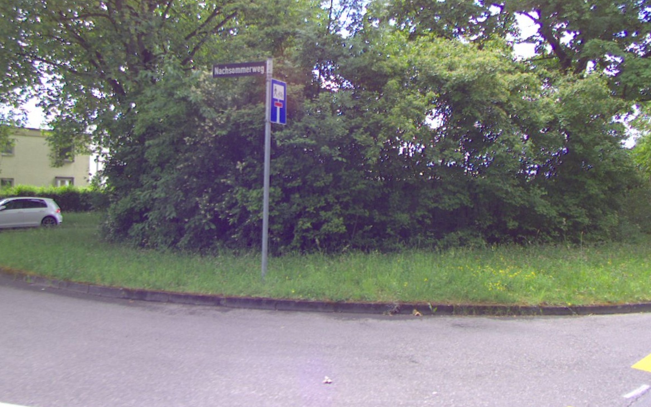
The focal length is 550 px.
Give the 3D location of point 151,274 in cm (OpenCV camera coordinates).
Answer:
(-272, 106, 840)

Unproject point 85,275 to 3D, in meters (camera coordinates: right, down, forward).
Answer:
(-3.82, 1.11, 8.43)

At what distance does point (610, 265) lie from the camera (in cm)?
998

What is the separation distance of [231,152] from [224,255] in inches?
77.2

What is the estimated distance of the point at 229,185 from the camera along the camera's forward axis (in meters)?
10.6

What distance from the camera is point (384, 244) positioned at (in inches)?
434

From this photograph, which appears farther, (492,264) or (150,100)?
(150,100)

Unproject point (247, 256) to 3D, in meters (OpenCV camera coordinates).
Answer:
(-1.38, 0.90, 9.61)

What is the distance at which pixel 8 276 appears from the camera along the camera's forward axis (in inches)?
382

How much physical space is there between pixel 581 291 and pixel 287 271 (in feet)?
13.2

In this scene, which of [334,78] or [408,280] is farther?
[334,78]

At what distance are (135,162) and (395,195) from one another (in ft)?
21.4

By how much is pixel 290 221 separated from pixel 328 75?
2.81 meters

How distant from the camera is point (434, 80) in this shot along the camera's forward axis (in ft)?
35.0

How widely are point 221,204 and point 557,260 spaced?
19.3 ft

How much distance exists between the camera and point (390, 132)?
31.9 feet

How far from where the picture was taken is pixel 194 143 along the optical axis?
39.7 ft

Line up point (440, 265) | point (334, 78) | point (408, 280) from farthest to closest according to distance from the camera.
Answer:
point (334, 78) → point (440, 265) → point (408, 280)

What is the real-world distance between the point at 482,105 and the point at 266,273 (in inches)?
225

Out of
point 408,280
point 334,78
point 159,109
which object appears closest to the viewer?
point 408,280

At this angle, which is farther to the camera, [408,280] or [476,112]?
[476,112]

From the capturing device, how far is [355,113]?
10.3m

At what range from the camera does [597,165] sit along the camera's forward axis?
1320cm
